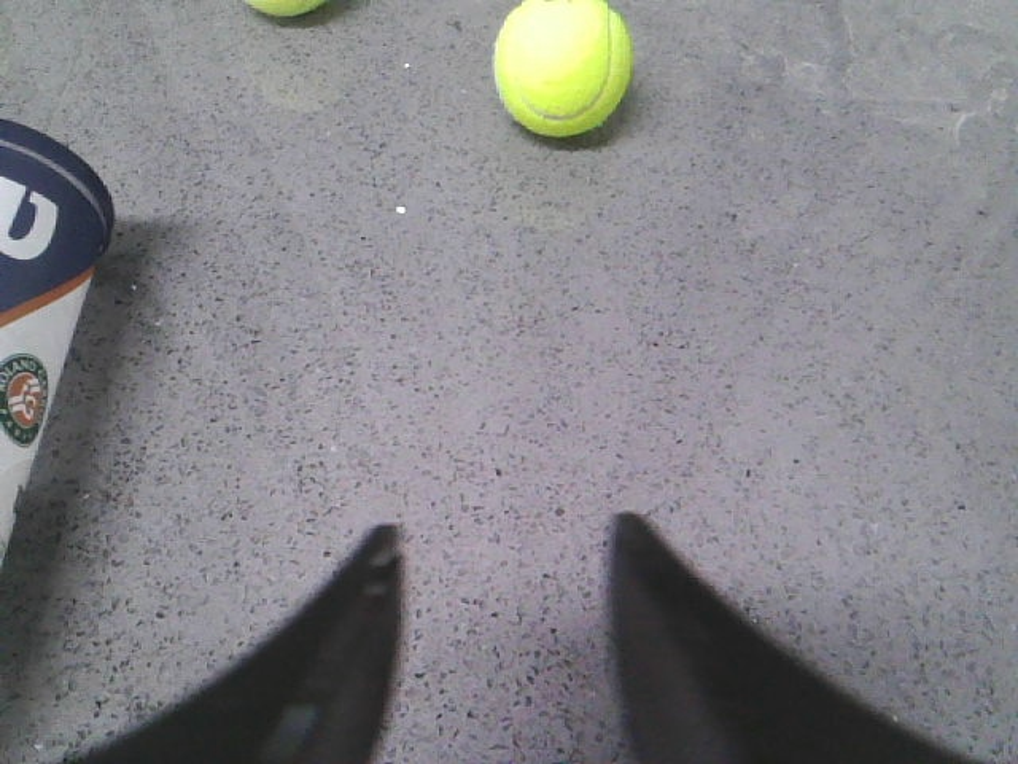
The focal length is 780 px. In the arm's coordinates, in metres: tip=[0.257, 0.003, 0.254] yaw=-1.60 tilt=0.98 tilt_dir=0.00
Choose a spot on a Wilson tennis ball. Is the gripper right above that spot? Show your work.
Wilson tennis ball: at (563, 51)
Spot straight below the gripper: (543, 759)
Offset right in the image ≈ 0.020 m
Offset up in the image ≈ 0.282 m
Image right, in the arm's axes = (cos(yaw), sin(yaw)) = (cos(-1.60), sin(-1.60)) = (-0.029, -1.000)
Image up, in the arm's axes = (-sin(yaw), cos(yaw)) = (1.000, -0.029)
Move = offset right · image right + offset up · image up = 0.020 · (-0.029, -1.000) + 0.282 · (1.000, -0.029) = (0.281, -0.028) m
Target = tip + move = (0.257, 0.003) + (0.281, -0.028) = (0.538, -0.025) m
Length of the move = √(0.281² + (-0.028)²) = 0.282 m
Lined up (within 0.02 m)? 0.282 ≥ 0.02, so no
